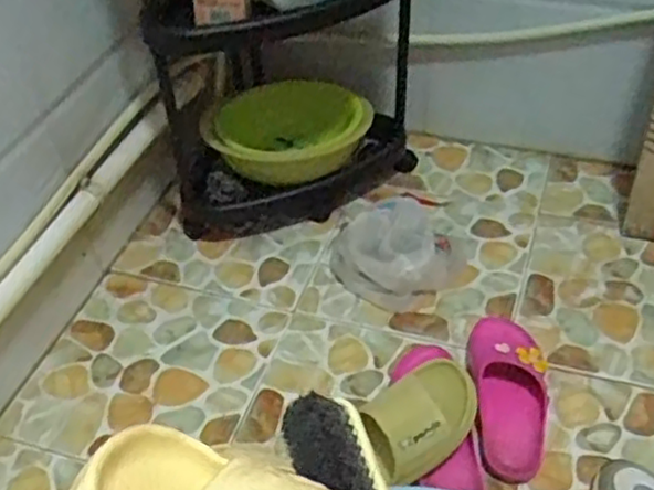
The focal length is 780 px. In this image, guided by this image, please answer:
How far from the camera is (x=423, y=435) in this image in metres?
0.83

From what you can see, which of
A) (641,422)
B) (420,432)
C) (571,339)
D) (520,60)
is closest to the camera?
(420,432)

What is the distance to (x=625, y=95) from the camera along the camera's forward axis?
117.0 cm

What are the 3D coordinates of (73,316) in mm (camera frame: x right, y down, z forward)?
(-350, 100, 1087)

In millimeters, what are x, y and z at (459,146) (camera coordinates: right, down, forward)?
(221, -163, 1311)

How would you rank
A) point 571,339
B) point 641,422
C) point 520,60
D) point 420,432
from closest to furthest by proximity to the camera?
1. point 420,432
2. point 641,422
3. point 571,339
4. point 520,60

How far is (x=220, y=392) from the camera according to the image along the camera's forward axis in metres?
0.99

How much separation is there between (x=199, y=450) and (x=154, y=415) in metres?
0.63

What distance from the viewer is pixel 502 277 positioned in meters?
1.10

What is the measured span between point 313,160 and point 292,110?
9.8 centimetres

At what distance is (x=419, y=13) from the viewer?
1.15 m

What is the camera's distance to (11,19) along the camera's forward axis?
2.904ft

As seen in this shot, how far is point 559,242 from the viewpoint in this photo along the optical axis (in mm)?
1140

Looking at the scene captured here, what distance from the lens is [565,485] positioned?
2.858ft

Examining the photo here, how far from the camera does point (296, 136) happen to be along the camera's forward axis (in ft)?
3.94

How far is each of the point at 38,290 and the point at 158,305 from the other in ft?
0.53

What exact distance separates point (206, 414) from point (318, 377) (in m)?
0.15

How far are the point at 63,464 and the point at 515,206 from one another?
2.411 feet

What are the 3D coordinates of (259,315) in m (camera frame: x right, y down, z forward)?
(-0.095, 0.100, 1.096)

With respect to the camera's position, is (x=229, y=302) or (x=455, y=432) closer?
(x=455, y=432)

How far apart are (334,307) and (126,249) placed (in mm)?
332

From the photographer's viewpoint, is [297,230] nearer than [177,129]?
No

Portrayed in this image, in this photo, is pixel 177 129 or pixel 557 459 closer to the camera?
pixel 557 459
